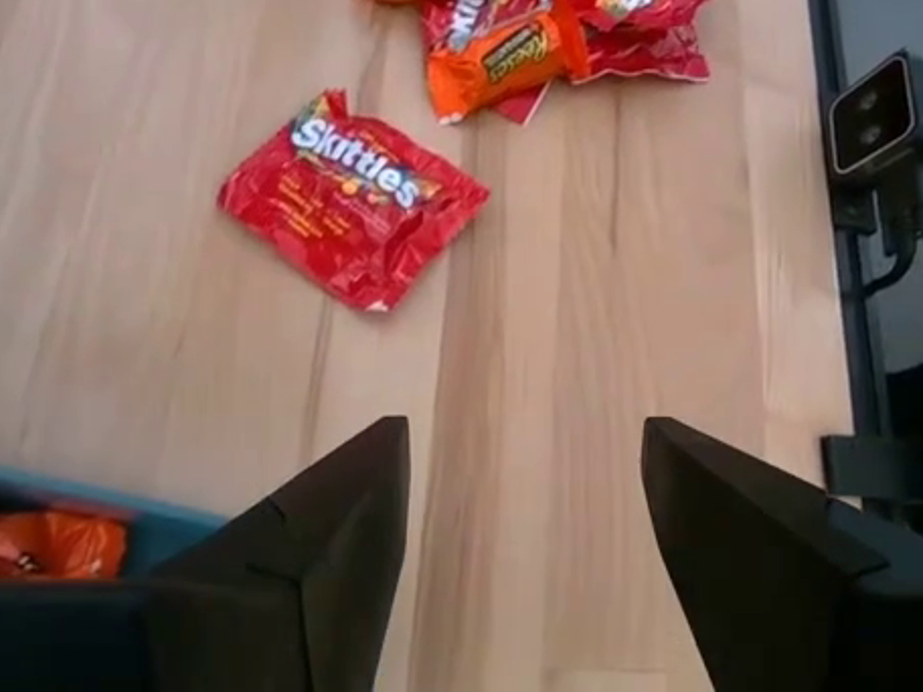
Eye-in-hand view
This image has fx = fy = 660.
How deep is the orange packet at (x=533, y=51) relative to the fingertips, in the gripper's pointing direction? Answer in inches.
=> Roughly 8.5 inches
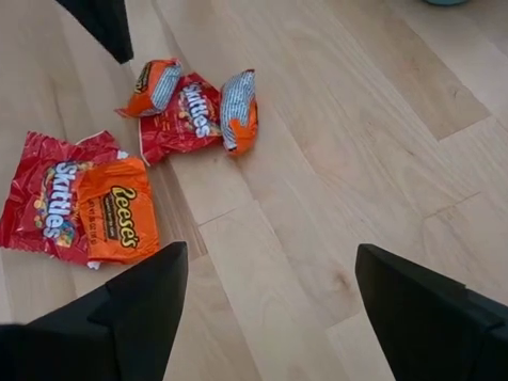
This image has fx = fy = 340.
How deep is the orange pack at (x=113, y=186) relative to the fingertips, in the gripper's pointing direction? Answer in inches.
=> Roughly 4.9 inches
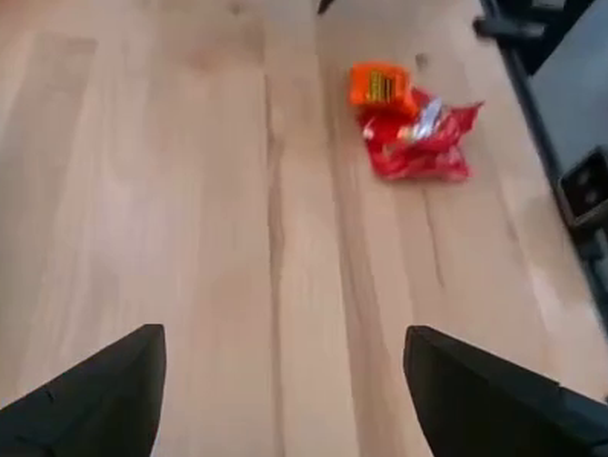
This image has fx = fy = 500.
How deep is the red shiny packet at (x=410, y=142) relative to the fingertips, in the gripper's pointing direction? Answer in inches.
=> Roughly 11.3 inches
